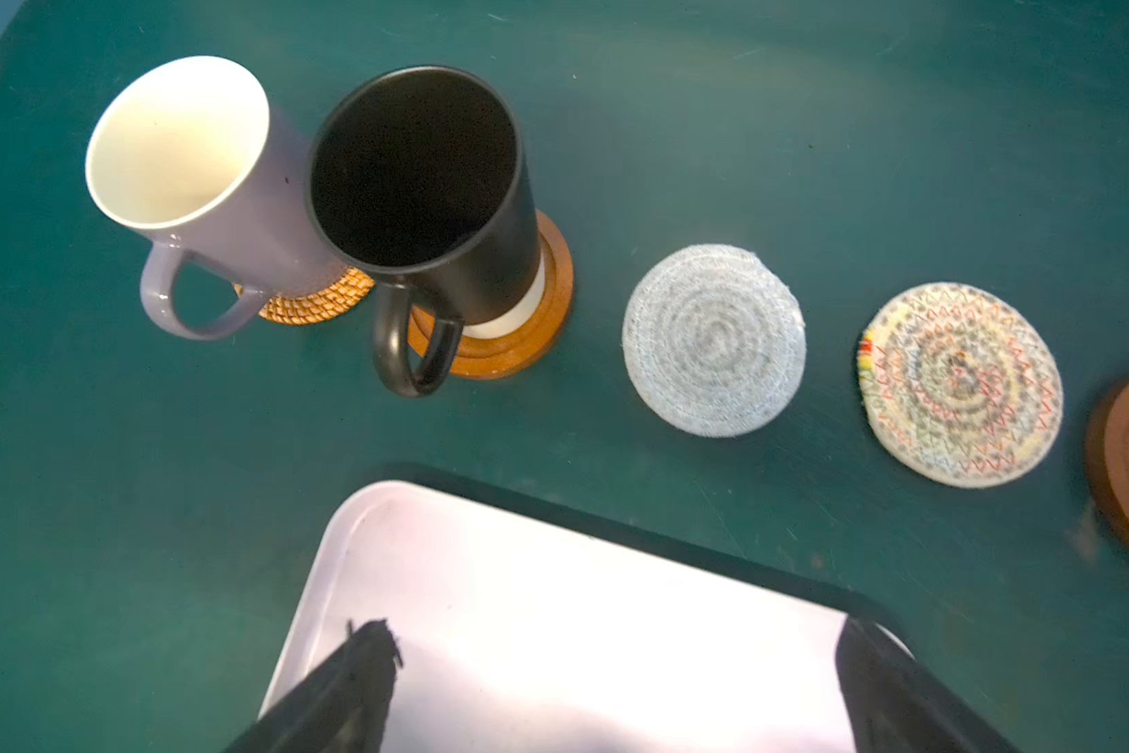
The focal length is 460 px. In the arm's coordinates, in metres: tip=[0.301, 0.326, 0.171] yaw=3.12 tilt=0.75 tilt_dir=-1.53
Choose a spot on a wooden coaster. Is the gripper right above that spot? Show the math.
Wooden coaster: pixel (513, 341)
Going straight down, the gripper lands at: (618, 572)
Gap right in the image ~ -0.059 m
Gap up in the image ~ 0.119 m
Image right, in the arm's axes = (cos(yaw), sin(yaw)) = (cos(3.12), sin(3.12)) = (-1.000, 0.022)
Image up, in the arm's axes = (-sin(yaw), cos(yaw)) = (-0.022, -1.000)
Move = gap right * image right + gap up * image up = -0.059 * (-1.000, 0.022) + 0.119 * (-0.022, -1.000) = (0.056, -0.120) m
Target = tip + move = (0.301, 0.326) + (0.056, -0.120) = (0.357, 0.206) m
Distance to move = sqrt(0.056**2 + (-0.120)**2) = 0.132 m
Lined up (within 0.02 m)? 0.132 >= 0.02, so no
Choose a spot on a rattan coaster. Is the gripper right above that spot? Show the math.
Rattan coaster: pixel (321, 303)
Going straight down, the gripper lands at: (618, 572)
Gap right in the image ~ -0.181 m
Gap up in the image ~ 0.146 m
Image right, in the arm's axes = (cos(yaw), sin(yaw)) = (cos(3.12), sin(3.12)) = (-1.000, 0.022)
Image up, in the arm's axes = (-sin(yaw), cos(yaw)) = (-0.022, -1.000)
Move = gap right * image right + gap up * image up = -0.181 * (-1.000, 0.022) + 0.146 * (-0.022, -1.000) = (0.178, -0.150) m
Target = tip + move = (0.301, 0.326) + (0.178, -0.150) = (0.479, 0.176) m
Distance to move = sqrt(0.178**2 + (-0.150)**2) = 0.233 m
Lined up (within 0.02 m)? 0.233 >= 0.02, so no
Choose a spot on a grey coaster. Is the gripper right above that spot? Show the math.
Grey coaster: pixel (715, 341)
Going straight down, the gripper lands at: (618, 572)
Gap right in the image ~ 0.059 m
Gap up in the image ~ 0.116 m
Image right, in the arm's axes = (cos(yaw), sin(yaw)) = (cos(3.12), sin(3.12)) = (-1.000, 0.022)
Image up, in the arm's axes = (-sin(yaw), cos(yaw)) = (-0.022, -1.000)
Move = gap right * image right + gap up * image up = 0.059 * (-1.000, 0.022) + 0.116 * (-0.022, -1.000) = (-0.062, -0.115) m
Target = tip + move = (0.301, 0.326) + (-0.062, -0.115) = (0.239, 0.211) m
Distance to move = sqrt((-0.062)**2 + (-0.115)**2) = 0.131 m
Lined up (within 0.02 m)? 0.131 >= 0.02, so no
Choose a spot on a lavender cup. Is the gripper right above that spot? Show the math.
Lavender cup: pixel (184, 187)
Going straight down, the gripper lands at: (618, 572)
Gap right in the image ~ -0.215 m
Gap up in the image ~ 0.177 m
Image right, in the arm's axes = (cos(yaw), sin(yaw)) = (cos(3.12), sin(3.12)) = (-1.000, 0.022)
Image up, in the arm's axes = (-sin(yaw), cos(yaw)) = (-0.022, -1.000)
Move = gap right * image right + gap up * image up = -0.215 * (-1.000, 0.022) + 0.177 * (-0.022, -1.000) = (0.211, -0.182) m
Target = tip + move = (0.301, 0.326) + (0.211, -0.182) = (0.512, 0.144) m
Distance to move = sqrt(0.211**2 + (-0.182)**2) = 0.279 m
Lined up (within 0.02 m)? 0.279 >= 0.02, so no
